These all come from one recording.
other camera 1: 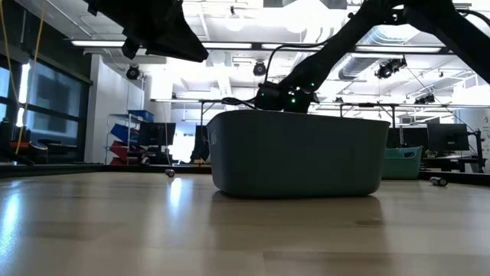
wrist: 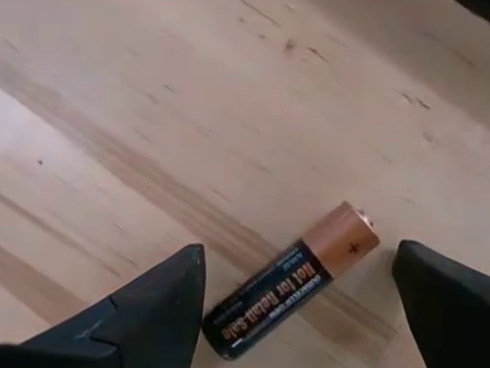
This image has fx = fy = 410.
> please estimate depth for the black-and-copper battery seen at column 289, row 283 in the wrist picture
The range from the camera to the black-and-copper battery seen at column 289, row 283 in the wrist picture is 4.1 in.
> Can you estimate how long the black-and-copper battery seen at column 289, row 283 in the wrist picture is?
The true length of the black-and-copper battery seen at column 289, row 283 in the wrist picture, not its pixel size, is 2.0 in.
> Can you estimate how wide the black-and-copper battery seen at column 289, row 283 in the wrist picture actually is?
Measured across, the black-and-copper battery seen at column 289, row 283 in the wrist picture comes to 0.5 in.
